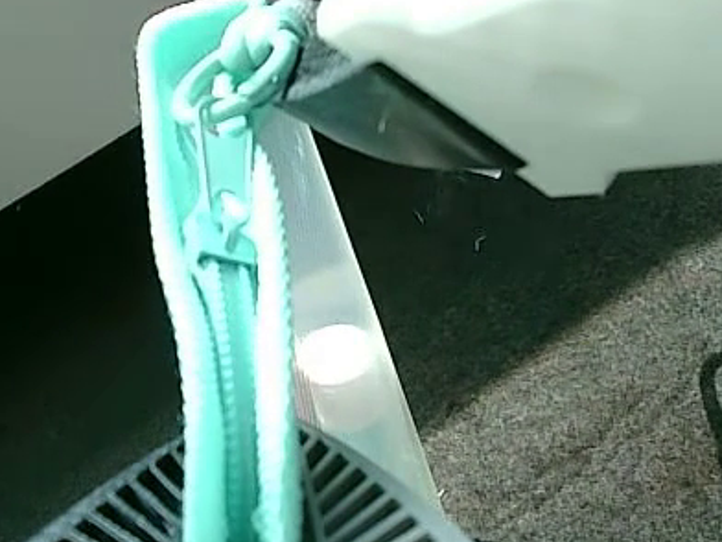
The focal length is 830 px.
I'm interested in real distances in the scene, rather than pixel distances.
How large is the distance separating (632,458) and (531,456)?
0.122ft

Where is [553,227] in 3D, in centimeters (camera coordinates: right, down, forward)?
(8.7, -1.9, 38.4)

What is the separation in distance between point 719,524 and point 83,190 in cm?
35.6

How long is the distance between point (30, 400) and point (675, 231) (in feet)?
0.99

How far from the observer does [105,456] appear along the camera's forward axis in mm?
360

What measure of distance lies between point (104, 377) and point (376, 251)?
0.466ft

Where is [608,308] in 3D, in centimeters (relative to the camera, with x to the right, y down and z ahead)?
(10.4, 1.6, 35.4)

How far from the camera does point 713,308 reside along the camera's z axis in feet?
1.13

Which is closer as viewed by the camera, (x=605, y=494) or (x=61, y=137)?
(x=605, y=494)

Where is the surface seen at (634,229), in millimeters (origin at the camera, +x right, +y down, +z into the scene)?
(120, -18, 374)

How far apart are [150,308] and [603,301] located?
212 millimetres

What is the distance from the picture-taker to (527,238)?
1.260ft

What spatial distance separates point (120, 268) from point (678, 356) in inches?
10.54

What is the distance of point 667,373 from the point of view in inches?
13.11

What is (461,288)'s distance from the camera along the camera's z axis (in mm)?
377

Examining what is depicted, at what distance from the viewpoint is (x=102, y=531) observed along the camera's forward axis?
0.327ft

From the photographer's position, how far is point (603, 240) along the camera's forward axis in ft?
1.23

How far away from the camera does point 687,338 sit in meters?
0.34

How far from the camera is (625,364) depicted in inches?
13.33
